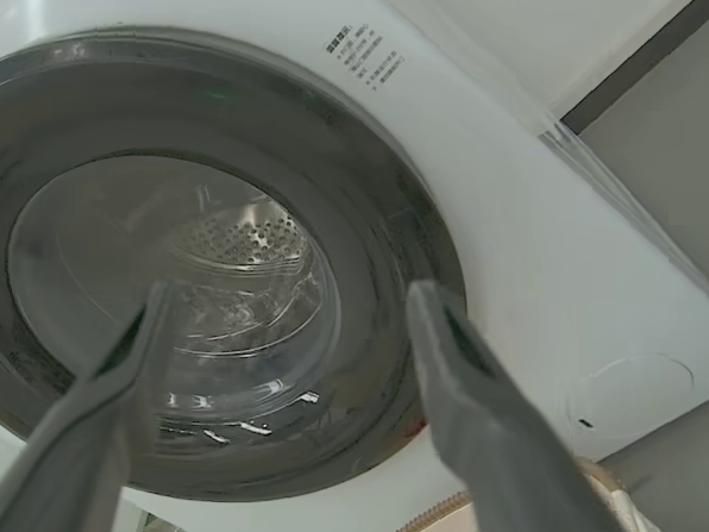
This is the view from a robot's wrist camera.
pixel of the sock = no sock visible
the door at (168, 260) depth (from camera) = 55.3cm
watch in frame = false
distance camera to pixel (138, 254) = 54.3cm
